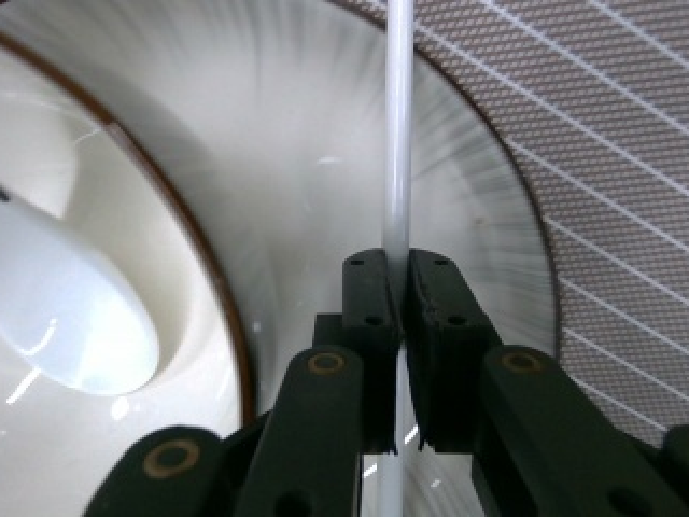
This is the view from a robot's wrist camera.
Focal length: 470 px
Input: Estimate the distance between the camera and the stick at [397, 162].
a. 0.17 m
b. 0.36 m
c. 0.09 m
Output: c
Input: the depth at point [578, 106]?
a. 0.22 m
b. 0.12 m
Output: b
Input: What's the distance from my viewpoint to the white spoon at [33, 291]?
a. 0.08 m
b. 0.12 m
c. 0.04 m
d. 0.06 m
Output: b
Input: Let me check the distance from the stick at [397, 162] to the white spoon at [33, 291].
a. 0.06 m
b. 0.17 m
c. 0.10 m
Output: c
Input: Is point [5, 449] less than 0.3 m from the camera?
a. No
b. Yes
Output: b
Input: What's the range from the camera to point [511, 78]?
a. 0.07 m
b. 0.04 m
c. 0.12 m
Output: c
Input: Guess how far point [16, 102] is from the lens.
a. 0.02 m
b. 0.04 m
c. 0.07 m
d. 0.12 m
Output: d
